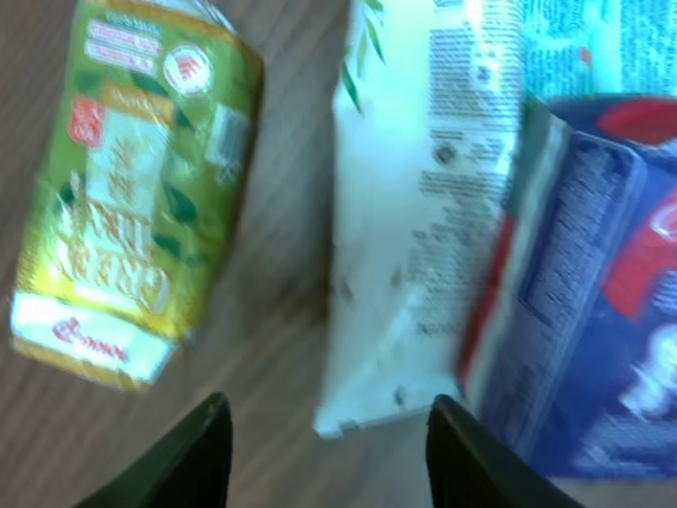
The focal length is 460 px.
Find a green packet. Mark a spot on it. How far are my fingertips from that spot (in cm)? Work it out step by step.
Where the fingertips would meet: at (326, 420), depth ≈ 9.5 cm
Green packet: at (138, 182), depth ≈ 15.8 cm
Forward = object depth - fingertip depth = 15.8 - 9.5 = 6.3 cm
Right of the fingertips ≈ -6.5 cm
Down from the fingertips ≈ -5.9 cm
Distance = √(forward² + right² + down²) = √(6.3² + (-6.5)² + (-5.9)²) = 10.8 cm
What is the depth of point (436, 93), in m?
0.16
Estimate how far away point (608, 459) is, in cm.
14.5
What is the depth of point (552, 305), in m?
0.13
